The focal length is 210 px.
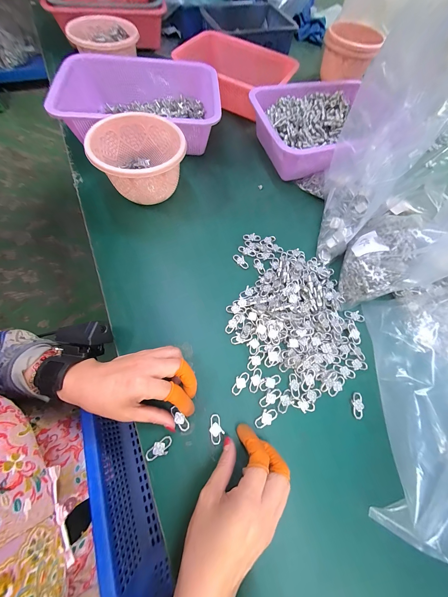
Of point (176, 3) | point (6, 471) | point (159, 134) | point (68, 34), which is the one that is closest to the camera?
point (6, 471)

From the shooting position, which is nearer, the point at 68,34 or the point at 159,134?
the point at 159,134

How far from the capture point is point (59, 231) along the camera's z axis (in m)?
1.133

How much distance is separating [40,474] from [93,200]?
40.3 cm

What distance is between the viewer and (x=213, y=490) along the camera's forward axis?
20.7 centimetres

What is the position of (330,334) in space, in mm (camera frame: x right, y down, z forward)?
(158, 53, 314)

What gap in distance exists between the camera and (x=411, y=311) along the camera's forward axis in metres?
0.328

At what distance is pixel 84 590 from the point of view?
211 mm

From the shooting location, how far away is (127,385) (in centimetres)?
22.2

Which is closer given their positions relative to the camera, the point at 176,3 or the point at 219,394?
the point at 219,394

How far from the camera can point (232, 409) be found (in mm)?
270

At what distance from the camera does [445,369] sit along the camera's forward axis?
0.301 meters

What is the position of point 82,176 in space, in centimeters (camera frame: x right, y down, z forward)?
(-27.1, -23.4, 40.8)

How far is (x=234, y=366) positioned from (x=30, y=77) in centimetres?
215.5

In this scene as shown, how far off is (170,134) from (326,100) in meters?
0.323

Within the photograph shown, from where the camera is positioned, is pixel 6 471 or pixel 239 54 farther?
pixel 239 54

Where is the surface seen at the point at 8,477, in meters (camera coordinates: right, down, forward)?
(-0.169, 0.140, 0.166)

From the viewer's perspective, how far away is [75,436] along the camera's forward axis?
0.269m

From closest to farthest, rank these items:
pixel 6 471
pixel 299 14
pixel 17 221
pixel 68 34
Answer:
1. pixel 6 471
2. pixel 68 34
3. pixel 299 14
4. pixel 17 221

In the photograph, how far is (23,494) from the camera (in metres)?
0.169

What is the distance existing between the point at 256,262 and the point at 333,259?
0.139m

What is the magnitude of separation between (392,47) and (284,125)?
19.6cm

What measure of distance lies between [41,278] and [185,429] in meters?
1.226
